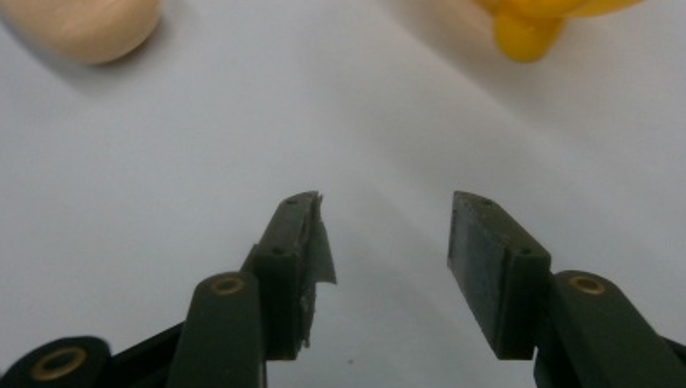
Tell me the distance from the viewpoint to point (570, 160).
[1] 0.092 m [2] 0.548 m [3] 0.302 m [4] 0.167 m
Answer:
4
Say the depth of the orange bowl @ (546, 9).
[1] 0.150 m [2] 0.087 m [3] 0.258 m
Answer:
1
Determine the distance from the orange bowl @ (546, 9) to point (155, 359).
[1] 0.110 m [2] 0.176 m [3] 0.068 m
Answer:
2
